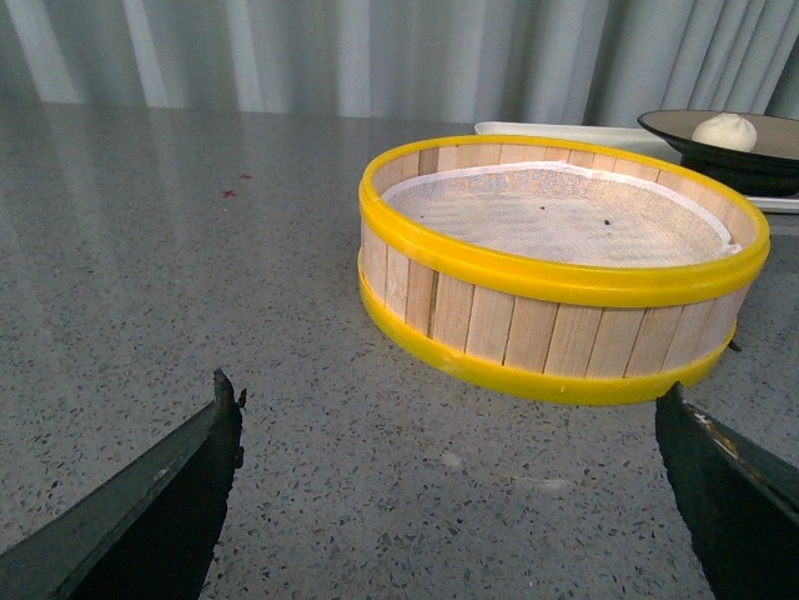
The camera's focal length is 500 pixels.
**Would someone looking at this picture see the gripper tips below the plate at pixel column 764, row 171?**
yes

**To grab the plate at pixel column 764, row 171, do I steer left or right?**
right

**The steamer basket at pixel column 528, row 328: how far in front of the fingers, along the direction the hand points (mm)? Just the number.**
96

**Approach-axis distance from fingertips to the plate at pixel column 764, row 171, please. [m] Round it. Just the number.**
0.32

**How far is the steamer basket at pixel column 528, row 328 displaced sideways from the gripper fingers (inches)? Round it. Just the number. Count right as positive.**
2

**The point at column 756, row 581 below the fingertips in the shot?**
yes

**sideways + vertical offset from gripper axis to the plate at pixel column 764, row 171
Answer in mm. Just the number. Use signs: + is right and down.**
(286, 35)

